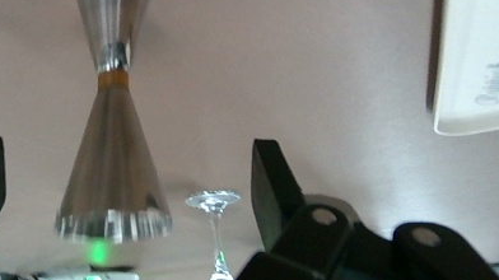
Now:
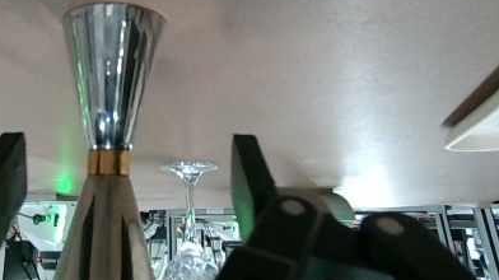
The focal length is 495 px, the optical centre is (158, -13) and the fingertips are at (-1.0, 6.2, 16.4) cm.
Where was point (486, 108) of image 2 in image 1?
[447, 72]
